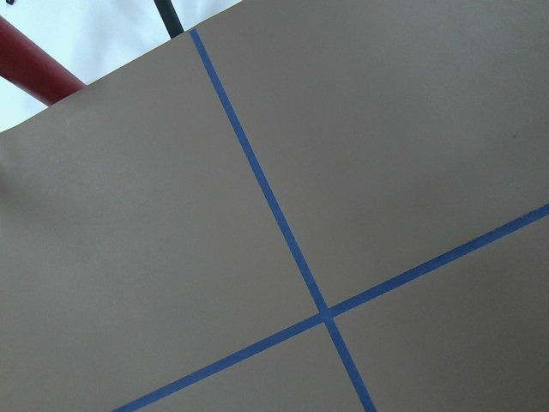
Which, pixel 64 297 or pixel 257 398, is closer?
pixel 257 398

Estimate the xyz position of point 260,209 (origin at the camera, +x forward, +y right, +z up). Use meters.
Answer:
(0.446, -0.016, -0.002)

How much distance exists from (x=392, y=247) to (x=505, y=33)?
0.27 metres

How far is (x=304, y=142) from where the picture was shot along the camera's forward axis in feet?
1.49

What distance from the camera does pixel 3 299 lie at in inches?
18.93

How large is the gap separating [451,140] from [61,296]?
1.556 feet

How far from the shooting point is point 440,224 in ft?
1.33

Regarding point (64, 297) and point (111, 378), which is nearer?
point (111, 378)

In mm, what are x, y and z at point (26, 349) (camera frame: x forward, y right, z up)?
(461, -289, -164)

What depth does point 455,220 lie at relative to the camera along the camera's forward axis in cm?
40.5

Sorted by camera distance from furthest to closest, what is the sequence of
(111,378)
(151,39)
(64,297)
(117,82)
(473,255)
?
(151,39), (117,82), (64,297), (111,378), (473,255)

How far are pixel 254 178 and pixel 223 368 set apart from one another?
0.21 meters

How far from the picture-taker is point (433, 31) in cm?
45.4

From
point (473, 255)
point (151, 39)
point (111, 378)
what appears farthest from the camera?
point (151, 39)

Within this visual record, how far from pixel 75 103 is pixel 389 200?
0.42 m

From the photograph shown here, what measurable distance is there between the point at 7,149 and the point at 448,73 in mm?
559

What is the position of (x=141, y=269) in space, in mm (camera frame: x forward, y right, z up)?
(457, -153, -70)

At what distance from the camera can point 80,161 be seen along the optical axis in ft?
1.66

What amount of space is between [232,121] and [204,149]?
0.05 m

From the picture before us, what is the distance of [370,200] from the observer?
16.73 inches

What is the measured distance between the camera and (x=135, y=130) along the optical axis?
500mm

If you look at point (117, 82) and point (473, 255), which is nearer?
point (473, 255)

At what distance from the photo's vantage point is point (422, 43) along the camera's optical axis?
453 millimetres
